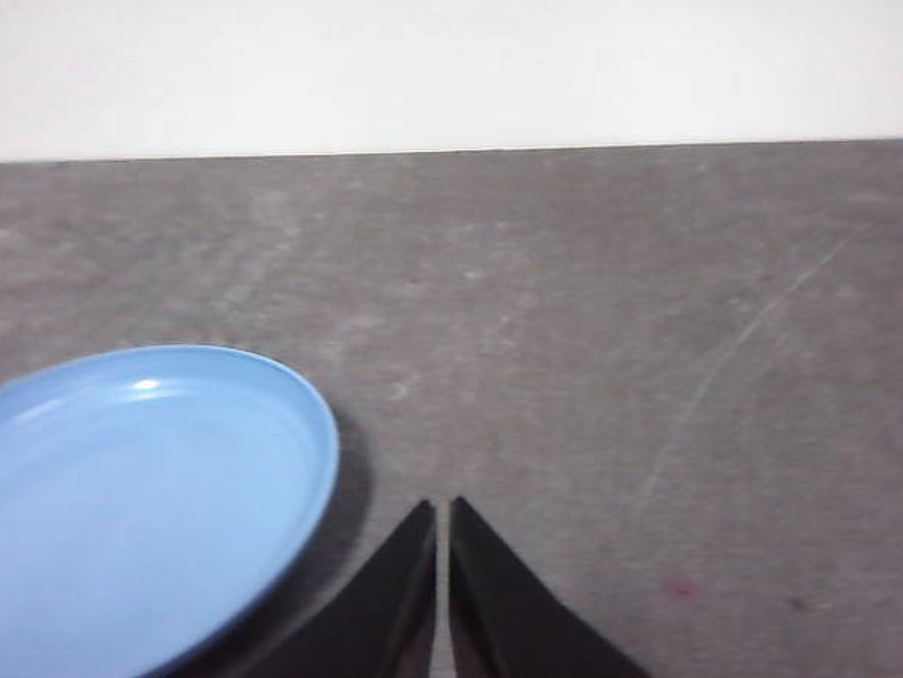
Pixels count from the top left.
The forward offset of the blue plate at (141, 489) from the gripper's fingertips along the approach axis is 157 mm.
In this image, the blue plate sits on the gripper's left.
